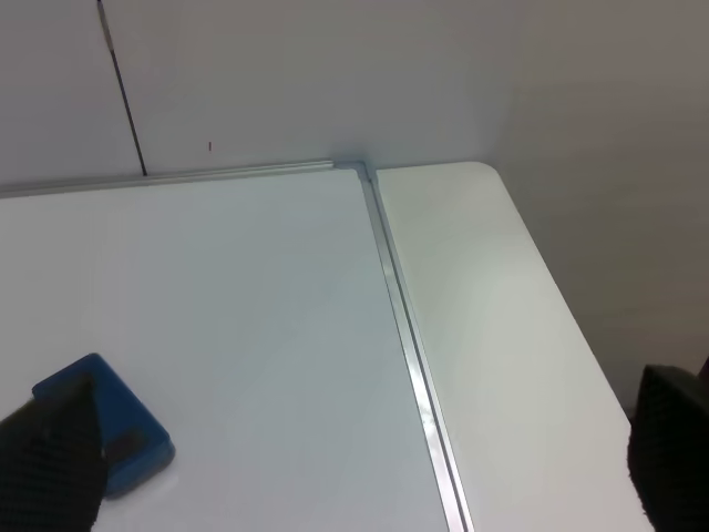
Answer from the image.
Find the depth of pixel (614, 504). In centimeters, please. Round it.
46 centimeters
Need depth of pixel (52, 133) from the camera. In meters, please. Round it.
0.67 meters
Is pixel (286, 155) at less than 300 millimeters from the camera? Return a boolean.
False
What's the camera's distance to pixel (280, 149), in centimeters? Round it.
73 centimeters
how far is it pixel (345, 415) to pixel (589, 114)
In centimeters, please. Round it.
45 centimeters
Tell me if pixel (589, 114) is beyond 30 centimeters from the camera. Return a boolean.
True
